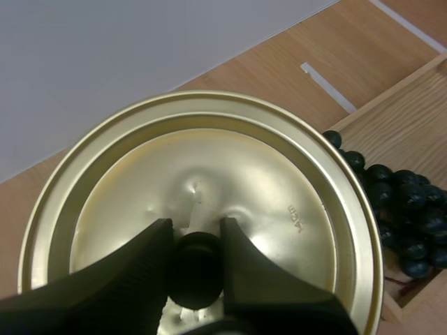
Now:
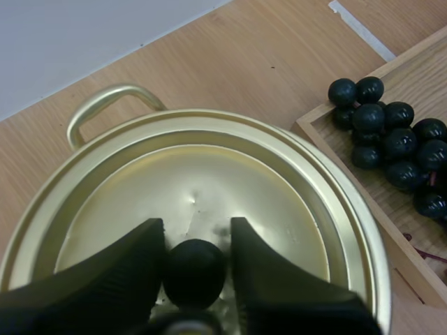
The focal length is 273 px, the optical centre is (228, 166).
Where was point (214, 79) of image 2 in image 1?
hidden
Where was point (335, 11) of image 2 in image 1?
[306, 72]
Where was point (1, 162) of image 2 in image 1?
[28, 202]
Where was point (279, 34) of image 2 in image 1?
[260, 92]
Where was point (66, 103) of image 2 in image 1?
hidden
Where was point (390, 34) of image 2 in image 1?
[351, 90]
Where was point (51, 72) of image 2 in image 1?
[71, 126]
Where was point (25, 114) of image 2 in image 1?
[48, 162]
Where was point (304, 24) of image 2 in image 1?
[280, 83]
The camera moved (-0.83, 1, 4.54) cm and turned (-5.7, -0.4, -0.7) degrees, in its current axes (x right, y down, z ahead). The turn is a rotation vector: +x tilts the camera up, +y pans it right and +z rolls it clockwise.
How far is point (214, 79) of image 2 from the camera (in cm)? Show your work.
In image 1: hidden, so can't triangulate
Depth by eye ≈ 24.2 cm
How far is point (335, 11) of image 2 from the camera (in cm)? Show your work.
In image 1: (306, 72)
Lens distortion: small
Corrected for the turn = (306, 72) rotated by (5.7, 0.4, 0.7) degrees = (313, 41)
Shift in y = 41 - 11 = 30 px
Pixels from centre = 41 - 166 = -125 px
Depth = (focal length * move down - pixels from centre * move ahead) / shift = (273 * 1 - (-125) * 4.54) / 30 = (273 - (-567.5)) / 30 = 840.5 / 30 = 28.0 cm
